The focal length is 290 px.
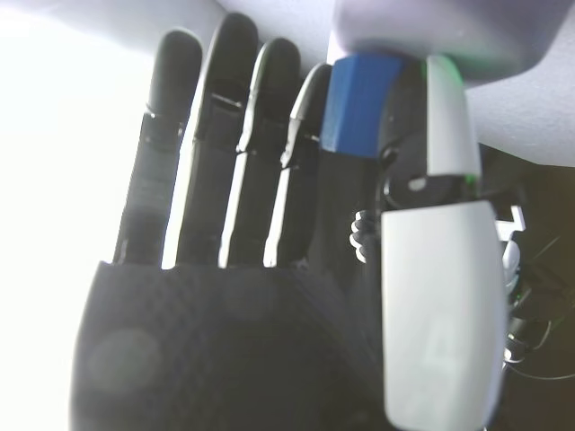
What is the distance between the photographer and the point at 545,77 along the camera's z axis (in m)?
0.204

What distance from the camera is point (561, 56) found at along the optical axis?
0.556 ft

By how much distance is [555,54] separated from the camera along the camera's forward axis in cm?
17.1

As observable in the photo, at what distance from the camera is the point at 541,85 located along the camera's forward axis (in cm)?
21.9
